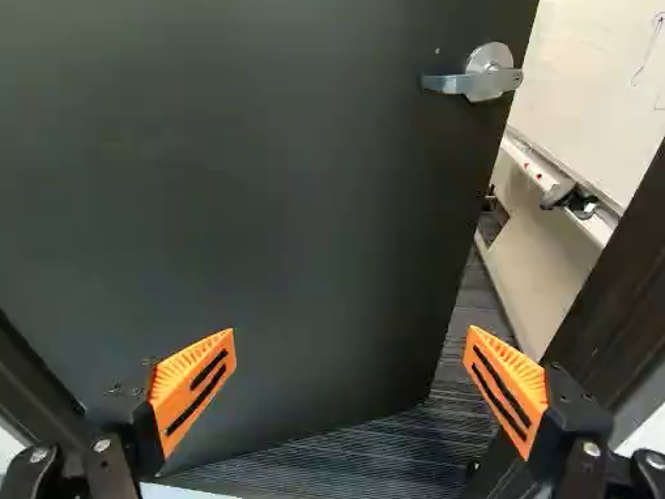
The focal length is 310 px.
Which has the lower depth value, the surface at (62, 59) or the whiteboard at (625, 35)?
The surface at (62, 59)
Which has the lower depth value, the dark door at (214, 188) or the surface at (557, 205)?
The dark door at (214, 188)
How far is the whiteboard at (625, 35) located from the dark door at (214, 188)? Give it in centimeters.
102.5cm
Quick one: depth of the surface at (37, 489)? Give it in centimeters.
8.7cm
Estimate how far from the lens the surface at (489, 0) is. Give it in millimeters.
453mm
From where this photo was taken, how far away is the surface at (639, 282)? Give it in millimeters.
292mm
